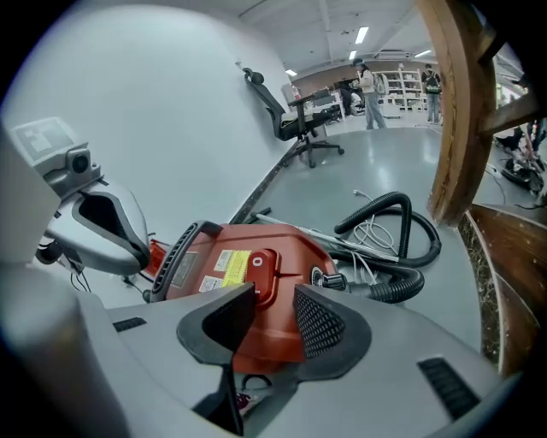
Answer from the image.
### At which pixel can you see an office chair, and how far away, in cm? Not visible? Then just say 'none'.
(302, 119), 93.4 cm

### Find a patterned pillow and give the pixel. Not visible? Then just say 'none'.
none

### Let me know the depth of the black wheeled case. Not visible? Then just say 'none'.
none

